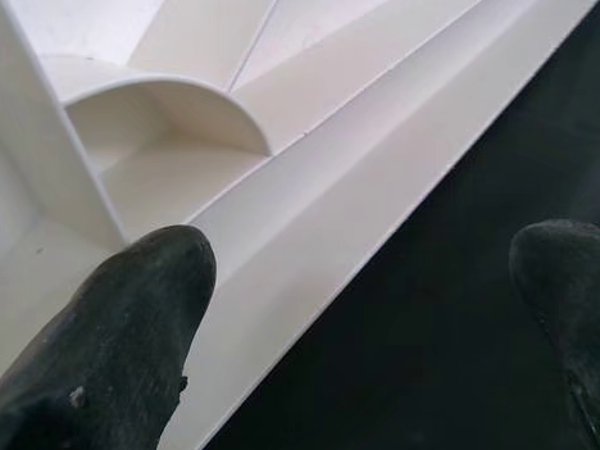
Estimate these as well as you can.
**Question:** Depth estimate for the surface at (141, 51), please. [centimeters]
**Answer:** around 12.8 cm

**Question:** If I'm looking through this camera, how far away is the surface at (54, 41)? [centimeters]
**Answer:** around 11.7 cm

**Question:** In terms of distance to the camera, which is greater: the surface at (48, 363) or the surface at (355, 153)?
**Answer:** the surface at (355, 153)

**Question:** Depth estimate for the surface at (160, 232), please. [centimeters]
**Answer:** around 9.0 cm

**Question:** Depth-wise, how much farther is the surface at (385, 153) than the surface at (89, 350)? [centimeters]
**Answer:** around 12.8 cm

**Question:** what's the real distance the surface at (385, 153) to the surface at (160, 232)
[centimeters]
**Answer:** around 11.9 cm

